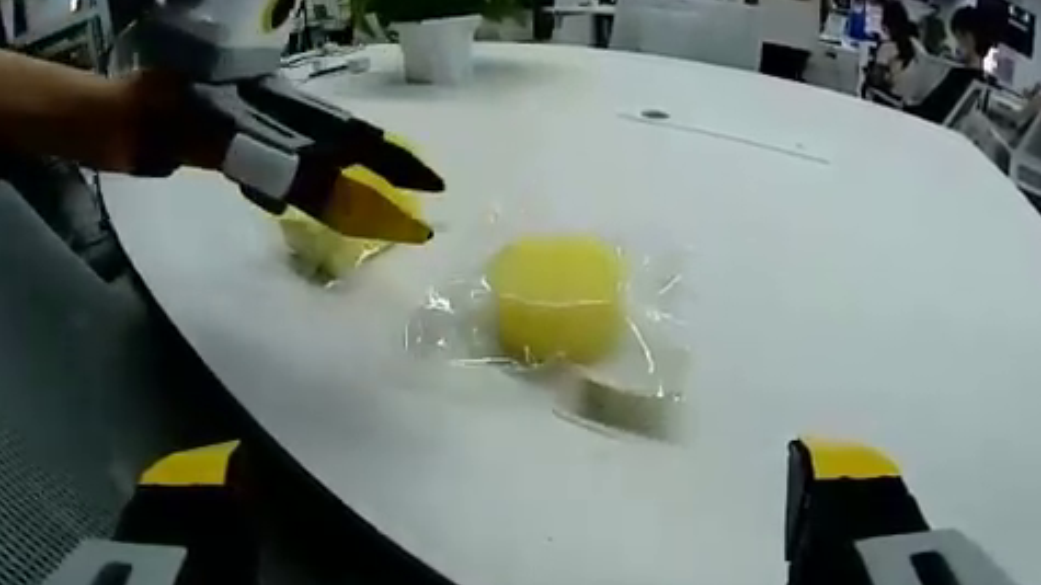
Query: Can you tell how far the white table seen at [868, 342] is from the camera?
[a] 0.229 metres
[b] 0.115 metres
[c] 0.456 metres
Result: [a] 0.229 metres
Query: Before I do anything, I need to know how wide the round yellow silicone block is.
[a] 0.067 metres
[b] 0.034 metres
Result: [a] 0.067 metres
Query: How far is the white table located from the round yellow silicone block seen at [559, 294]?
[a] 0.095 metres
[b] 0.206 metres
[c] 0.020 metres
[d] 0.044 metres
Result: [b] 0.206 metres
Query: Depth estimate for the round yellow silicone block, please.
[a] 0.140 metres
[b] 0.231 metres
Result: [b] 0.231 metres
